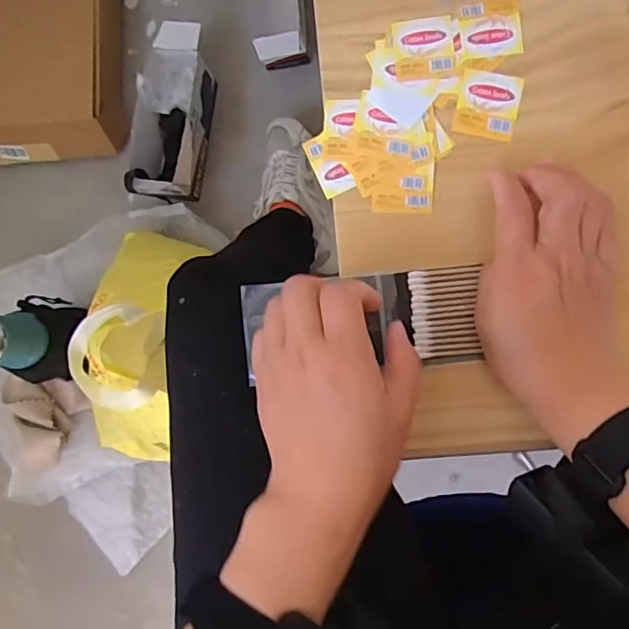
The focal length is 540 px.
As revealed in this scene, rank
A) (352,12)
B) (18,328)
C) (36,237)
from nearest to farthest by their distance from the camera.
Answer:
(352,12) → (18,328) → (36,237)

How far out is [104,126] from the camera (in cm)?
90.3

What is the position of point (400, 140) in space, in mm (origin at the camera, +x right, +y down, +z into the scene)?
(57, -115, 355)

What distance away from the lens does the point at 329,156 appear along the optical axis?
36.0cm

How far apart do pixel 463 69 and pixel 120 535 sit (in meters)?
0.88

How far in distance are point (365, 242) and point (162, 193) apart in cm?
59.1

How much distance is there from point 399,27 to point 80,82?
0.71m

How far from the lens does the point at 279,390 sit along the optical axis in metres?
0.28

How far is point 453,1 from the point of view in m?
0.35

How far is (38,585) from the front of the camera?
1004 mm

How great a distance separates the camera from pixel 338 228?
0.36m

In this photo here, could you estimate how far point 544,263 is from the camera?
11.76 inches

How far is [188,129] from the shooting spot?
2.767 ft

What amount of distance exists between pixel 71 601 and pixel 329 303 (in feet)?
3.49

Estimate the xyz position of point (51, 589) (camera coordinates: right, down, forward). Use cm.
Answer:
(-49.9, 52.1, 101.8)

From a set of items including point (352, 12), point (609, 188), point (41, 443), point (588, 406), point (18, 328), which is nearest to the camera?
point (588, 406)

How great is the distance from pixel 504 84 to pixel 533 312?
159mm

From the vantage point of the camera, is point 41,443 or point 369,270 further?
point 41,443

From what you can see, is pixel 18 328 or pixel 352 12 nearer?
pixel 352 12

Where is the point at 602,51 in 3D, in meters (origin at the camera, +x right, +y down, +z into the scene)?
(0.186, -0.170, 0.347)

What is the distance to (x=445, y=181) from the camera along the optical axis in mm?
349

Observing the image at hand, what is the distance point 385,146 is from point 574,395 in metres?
0.19

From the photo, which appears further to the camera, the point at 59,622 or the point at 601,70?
the point at 59,622
